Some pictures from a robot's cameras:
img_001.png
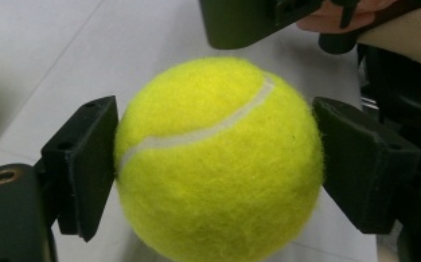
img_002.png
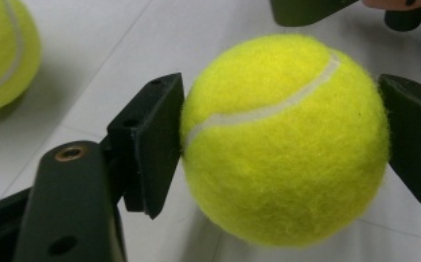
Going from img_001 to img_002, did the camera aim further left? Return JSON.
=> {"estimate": "yes"}
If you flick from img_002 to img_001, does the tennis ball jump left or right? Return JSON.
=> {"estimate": "left"}
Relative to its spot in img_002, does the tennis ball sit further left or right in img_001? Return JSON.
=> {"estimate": "left"}
